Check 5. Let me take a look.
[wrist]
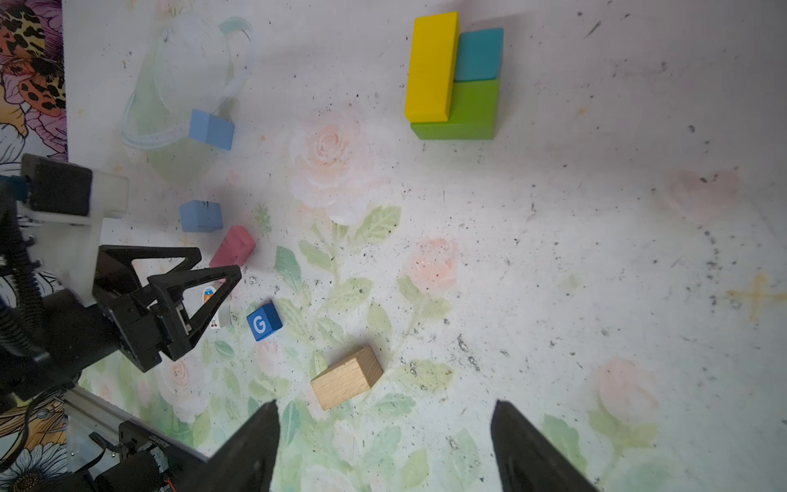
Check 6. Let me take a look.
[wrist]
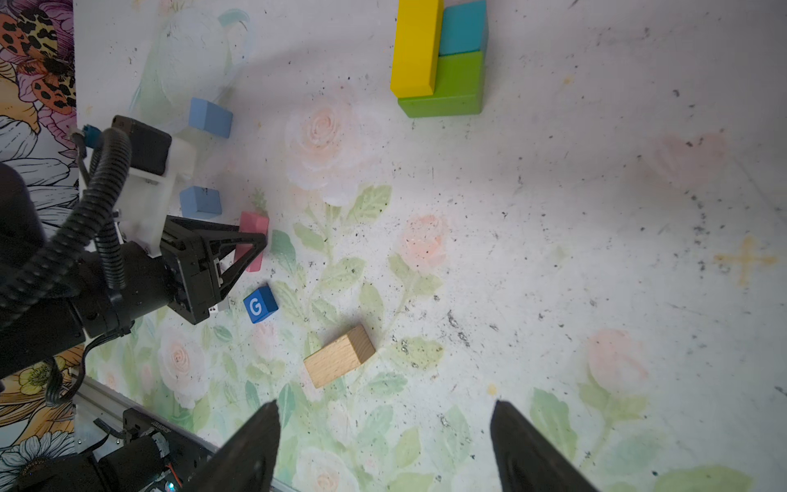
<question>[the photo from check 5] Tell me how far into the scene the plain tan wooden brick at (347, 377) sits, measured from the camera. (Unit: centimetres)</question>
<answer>25</answer>
